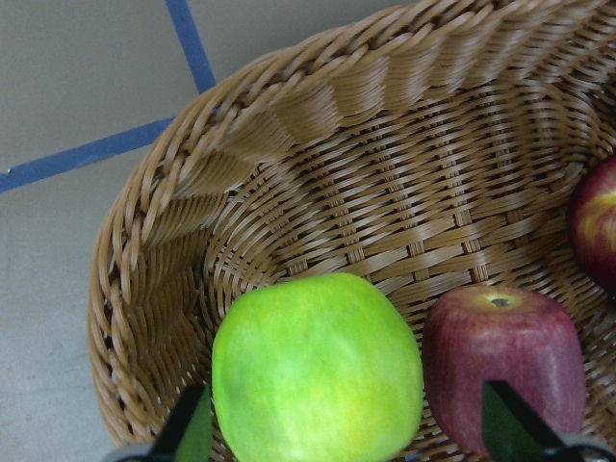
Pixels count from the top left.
In the gripper's forward direction, the gap from the tips to the red apple at pixel 486,332 measures 0.04m.
The TCP must translate sideways to align with the red apple at pixel 486,332, by 0.07m right.
